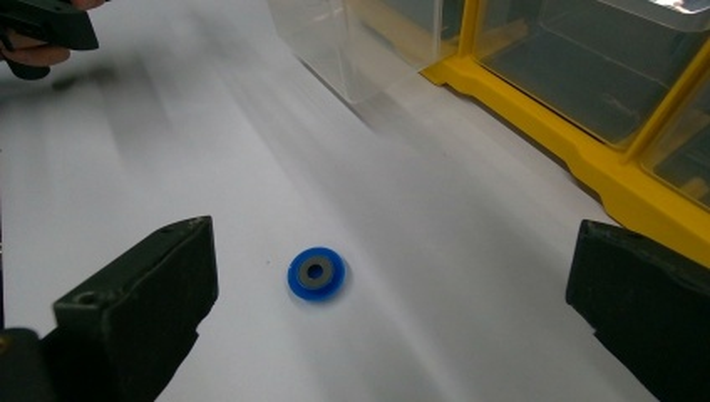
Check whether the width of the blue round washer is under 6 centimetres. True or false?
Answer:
True.
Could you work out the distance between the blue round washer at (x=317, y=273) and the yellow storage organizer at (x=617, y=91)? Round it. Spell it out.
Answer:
Seventeen centimetres.
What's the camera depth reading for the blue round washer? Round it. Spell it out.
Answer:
Nineteen centimetres.
